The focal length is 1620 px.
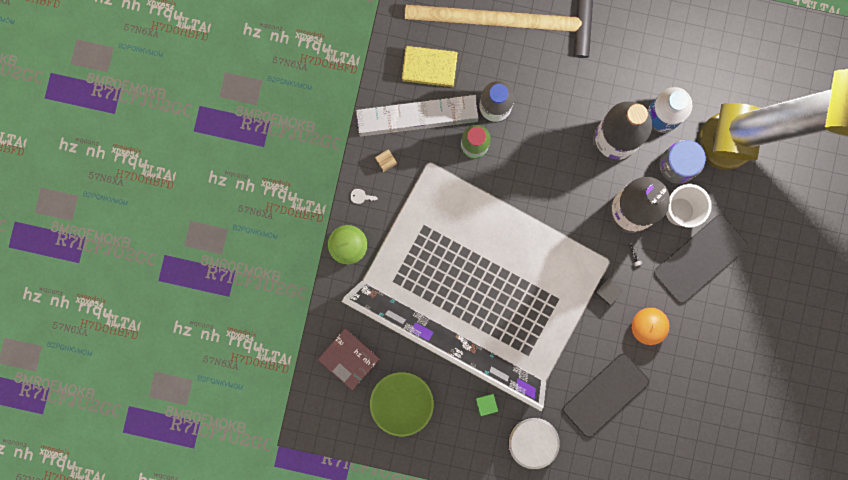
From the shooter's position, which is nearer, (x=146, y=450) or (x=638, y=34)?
(x=638, y=34)

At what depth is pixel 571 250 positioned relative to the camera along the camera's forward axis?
2754 mm

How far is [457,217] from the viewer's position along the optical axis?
9.048 ft

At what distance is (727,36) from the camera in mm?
2792

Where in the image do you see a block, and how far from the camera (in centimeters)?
(609, 291), 272.8 centimeters

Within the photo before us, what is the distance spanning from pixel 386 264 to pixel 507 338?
0.240 m

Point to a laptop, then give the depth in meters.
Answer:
(480, 283), 2.750 meters

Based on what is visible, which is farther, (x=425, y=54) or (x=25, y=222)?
(x=25, y=222)

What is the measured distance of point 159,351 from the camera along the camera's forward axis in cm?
351.2

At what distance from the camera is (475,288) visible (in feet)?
9.016

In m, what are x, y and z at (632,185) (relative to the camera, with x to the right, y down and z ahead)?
(0.331, -0.087, 2.574)

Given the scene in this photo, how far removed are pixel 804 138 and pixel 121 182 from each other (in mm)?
1518

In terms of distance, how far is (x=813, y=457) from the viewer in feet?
8.988

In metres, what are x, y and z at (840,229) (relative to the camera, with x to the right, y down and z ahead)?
(0.711, -0.018, 2.767)

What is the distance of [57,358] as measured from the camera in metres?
3.511

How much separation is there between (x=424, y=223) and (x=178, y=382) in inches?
38.55

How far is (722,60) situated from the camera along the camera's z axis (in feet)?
9.150

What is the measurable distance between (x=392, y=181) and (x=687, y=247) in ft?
1.690

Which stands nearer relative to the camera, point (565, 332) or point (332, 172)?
point (565, 332)
